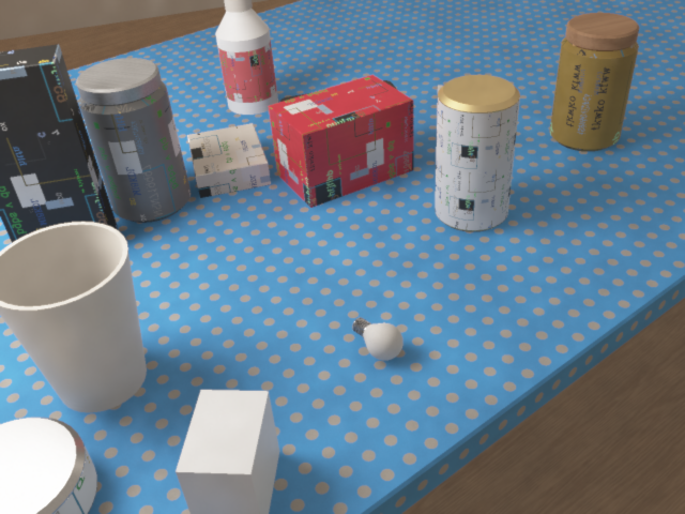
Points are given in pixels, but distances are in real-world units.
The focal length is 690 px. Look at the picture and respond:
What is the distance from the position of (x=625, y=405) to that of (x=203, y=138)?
0.963 m

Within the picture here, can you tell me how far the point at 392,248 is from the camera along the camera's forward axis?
0.604 m

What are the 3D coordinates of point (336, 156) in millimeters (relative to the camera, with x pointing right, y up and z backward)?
(-5, 93, -645)

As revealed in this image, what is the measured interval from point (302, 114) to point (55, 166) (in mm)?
220

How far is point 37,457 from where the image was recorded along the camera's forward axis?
410 millimetres

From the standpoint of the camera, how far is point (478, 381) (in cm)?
48.0

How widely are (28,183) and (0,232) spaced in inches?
4.67

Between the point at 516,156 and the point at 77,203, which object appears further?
the point at 516,156

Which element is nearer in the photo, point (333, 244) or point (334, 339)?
point (334, 339)

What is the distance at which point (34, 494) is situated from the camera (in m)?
0.390

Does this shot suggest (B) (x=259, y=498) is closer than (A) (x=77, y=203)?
Yes

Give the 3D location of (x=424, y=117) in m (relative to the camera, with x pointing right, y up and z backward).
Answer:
(0.094, 0.160, -0.794)

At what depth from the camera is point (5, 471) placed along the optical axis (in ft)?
1.323

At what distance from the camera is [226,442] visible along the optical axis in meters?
0.382

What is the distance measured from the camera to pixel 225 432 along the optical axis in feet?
1.273

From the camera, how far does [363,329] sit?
50.3 cm

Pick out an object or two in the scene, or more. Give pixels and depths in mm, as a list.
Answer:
- bottle (246, 59): 785 mm
- cup (80, 328): 423 mm
- block (229, 454): 376 mm
- box (228, 161): 690 mm

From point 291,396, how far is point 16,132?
0.300m
